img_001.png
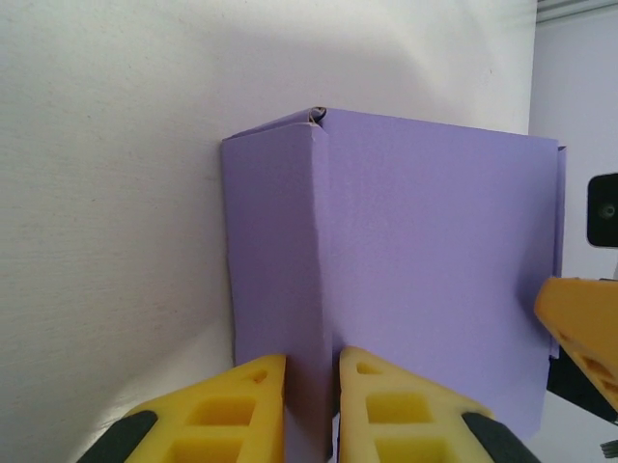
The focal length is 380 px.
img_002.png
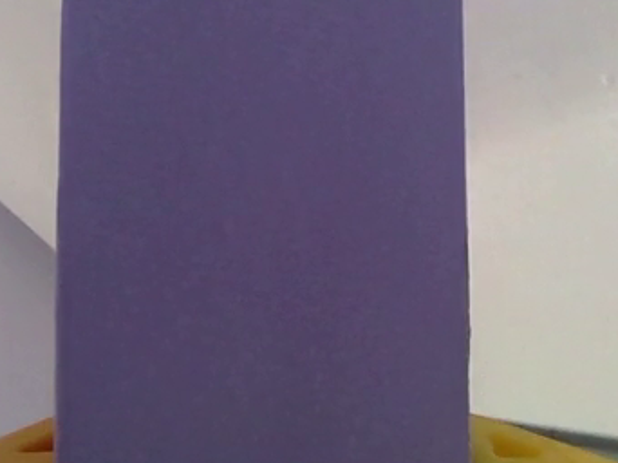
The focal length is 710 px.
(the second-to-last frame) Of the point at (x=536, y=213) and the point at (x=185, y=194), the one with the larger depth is the point at (x=536, y=213).
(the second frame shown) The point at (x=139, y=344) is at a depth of 6.2 cm.
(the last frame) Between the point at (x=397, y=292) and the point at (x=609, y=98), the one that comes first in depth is the point at (x=397, y=292).
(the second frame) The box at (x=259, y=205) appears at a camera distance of 6.5 cm.
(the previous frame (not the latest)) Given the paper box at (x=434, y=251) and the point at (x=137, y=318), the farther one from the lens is the paper box at (x=434, y=251).
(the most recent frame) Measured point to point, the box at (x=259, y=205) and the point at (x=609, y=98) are 14.9 cm apart.
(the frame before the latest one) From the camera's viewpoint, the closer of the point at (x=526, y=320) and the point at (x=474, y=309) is the point at (x=474, y=309).
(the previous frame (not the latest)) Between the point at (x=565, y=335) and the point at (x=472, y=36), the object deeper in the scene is the point at (x=472, y=36).
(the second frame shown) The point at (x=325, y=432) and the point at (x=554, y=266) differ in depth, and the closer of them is the point at (x=325, y=432).
